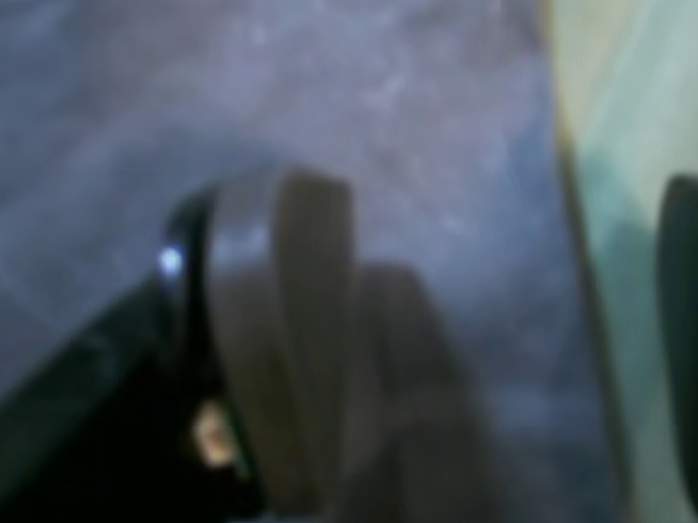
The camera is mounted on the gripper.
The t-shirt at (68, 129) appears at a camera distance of 6 inches.
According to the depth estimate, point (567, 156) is 5 inches from the camera.
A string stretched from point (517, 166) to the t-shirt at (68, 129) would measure 3 inches.
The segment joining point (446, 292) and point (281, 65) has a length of 2 inches.
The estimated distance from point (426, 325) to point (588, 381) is 1 inch.
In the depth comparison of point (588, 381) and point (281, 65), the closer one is point (588, 381).
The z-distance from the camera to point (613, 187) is 5 inches.
